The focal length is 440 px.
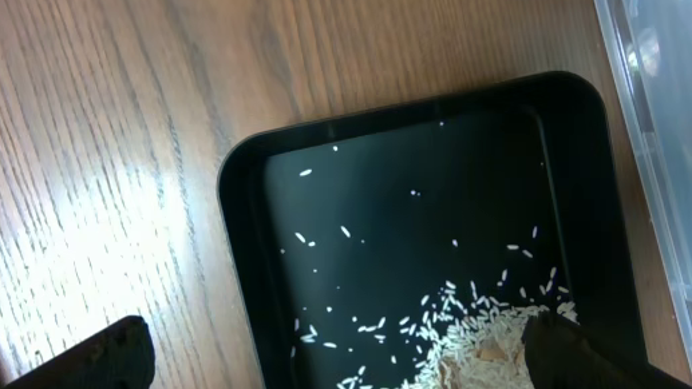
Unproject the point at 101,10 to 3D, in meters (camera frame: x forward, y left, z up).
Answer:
(0.220, 0.128, 0.097)

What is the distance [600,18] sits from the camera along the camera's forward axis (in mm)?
250

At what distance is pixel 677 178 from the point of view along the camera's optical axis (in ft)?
0.855

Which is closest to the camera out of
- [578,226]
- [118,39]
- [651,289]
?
[118,39]

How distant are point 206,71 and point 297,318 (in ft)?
0.470

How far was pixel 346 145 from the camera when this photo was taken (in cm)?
23.6

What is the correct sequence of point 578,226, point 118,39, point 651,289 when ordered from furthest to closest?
point 651,289, point 578,226, point 118,39

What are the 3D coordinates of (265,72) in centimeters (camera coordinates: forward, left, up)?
(23.2, 4.4, 6.6)

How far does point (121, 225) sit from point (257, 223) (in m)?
0.074

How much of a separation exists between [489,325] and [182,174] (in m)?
0.192

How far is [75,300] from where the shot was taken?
0.760ft

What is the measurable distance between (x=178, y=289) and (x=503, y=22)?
9.27 inches

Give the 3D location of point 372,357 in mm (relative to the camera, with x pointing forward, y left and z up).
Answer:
(247, -15, -92)

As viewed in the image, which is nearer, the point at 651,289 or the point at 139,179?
the point at 139,179

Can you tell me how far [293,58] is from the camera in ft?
0.765

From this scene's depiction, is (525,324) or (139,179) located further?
(525,324)

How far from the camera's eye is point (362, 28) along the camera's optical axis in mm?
236

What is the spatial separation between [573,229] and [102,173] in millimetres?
261

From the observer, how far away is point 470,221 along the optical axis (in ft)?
0.811

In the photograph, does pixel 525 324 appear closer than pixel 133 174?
No

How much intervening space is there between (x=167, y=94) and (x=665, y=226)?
29.8cm

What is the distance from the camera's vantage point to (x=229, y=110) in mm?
232

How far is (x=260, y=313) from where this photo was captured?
8.70 inches
